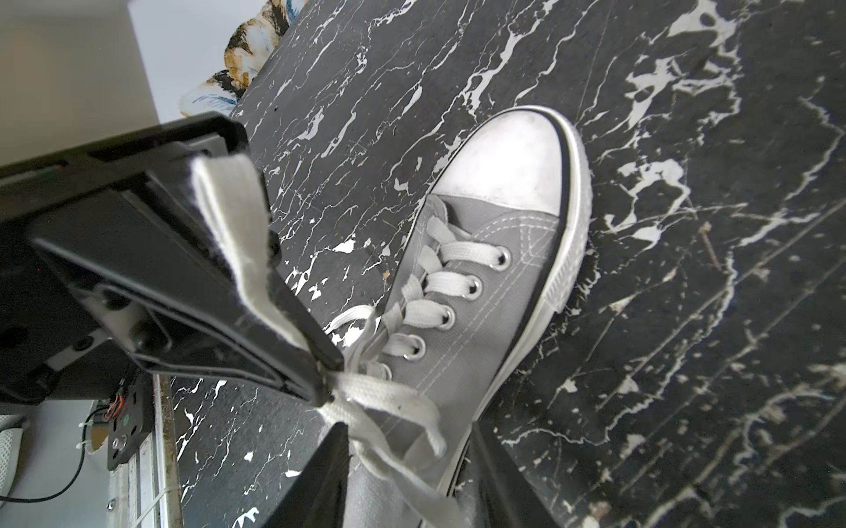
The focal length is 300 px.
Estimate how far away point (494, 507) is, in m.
0.071
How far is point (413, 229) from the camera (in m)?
0.177
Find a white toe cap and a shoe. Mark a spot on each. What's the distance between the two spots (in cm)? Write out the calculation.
White toe cap: pixel (503, 169), depth: about 13.5 cm
Shoe: pixel (495, 250), depth: about 12.2 cm
Difference in the image plane: about 3.6 cm
Depth difference = 13.5 - 12.2 = 1.3 cm
Straight-line distance = sqrt(difference in the image plane^2 + depth difference^2) = sqrt(3.6^2 + 1.3^2) = 3.8 cm
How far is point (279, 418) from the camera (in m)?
0.218
